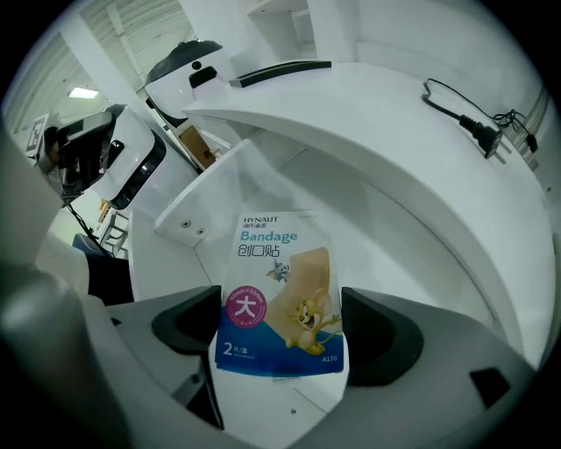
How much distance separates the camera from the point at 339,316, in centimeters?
About 7.0 centimetres from the camera.
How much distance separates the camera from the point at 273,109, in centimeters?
About 8.9 centimetres from the camera.
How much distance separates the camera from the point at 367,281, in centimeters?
About 13.4 centimetres from the camera.
